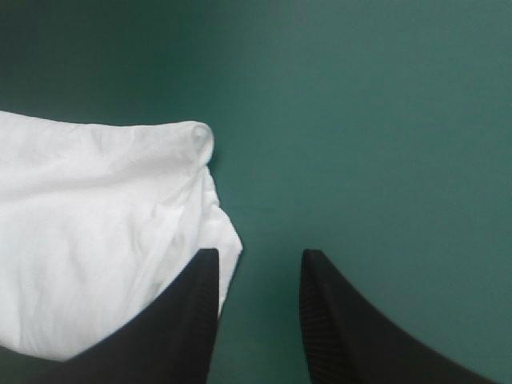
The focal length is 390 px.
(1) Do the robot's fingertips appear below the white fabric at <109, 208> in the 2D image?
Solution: Yes.
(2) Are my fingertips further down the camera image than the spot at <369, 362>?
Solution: No.
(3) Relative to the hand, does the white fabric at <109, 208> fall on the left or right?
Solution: Left.
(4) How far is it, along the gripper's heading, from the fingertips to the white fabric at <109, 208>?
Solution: 0.166 m.
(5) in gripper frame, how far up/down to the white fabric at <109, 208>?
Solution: 0.057 m down.
